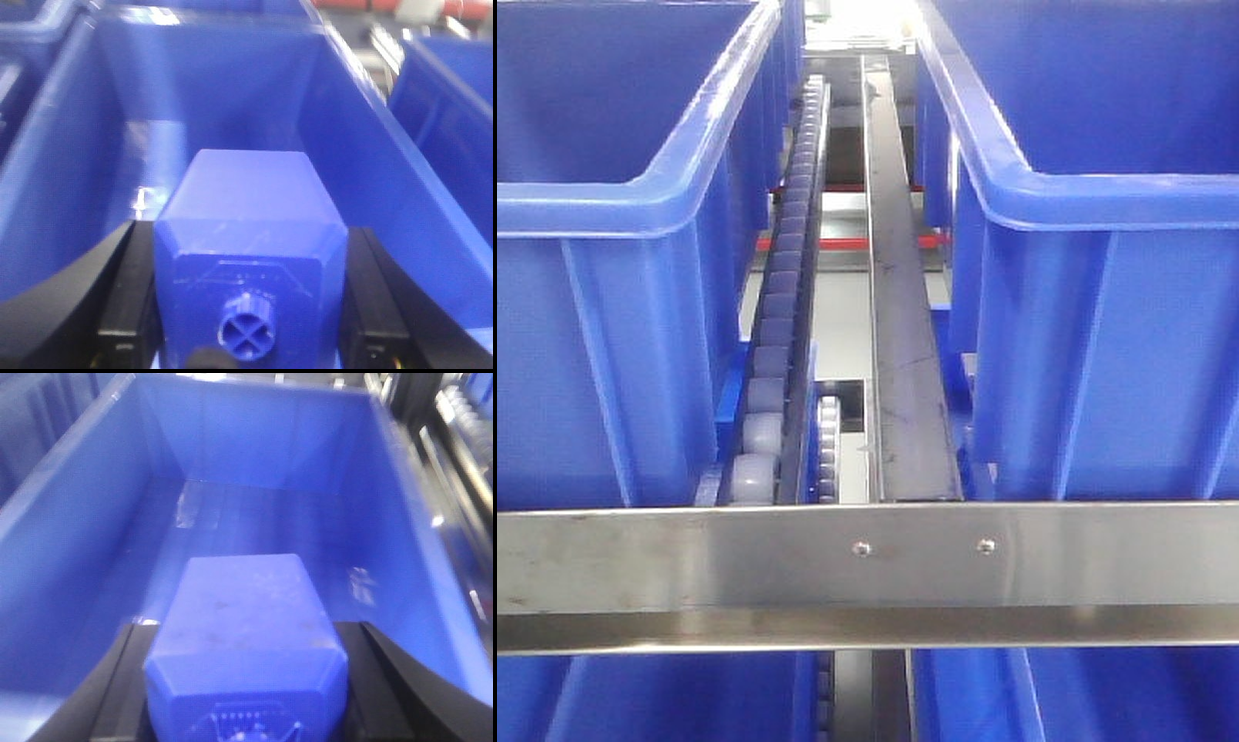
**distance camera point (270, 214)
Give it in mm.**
88 mm

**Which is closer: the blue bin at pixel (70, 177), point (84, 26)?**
the blue bin at pixel (70, 177)

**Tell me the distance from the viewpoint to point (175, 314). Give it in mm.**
84 mm

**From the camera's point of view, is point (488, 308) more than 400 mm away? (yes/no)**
no

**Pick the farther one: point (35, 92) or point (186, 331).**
point (35, 92)

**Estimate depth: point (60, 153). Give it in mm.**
345 mm

